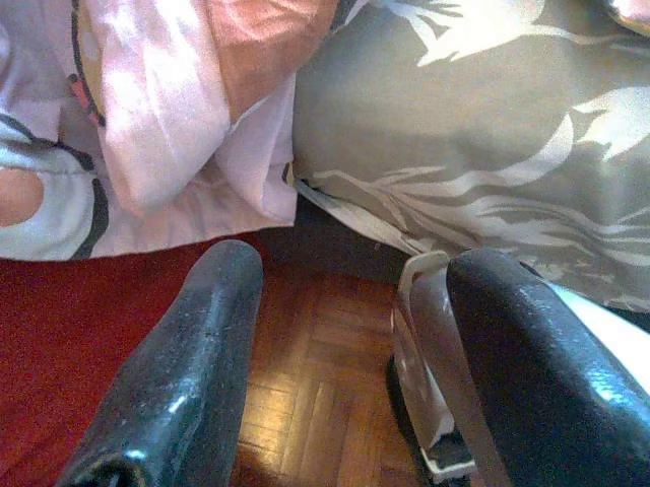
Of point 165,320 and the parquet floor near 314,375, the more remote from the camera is the parquet floor near 314,375.
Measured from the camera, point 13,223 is 20.0 centimetres away.
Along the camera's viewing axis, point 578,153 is 20.5 centimetres out.
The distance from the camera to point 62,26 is 18.4 centimetres.
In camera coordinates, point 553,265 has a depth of 32.3 centimetres.
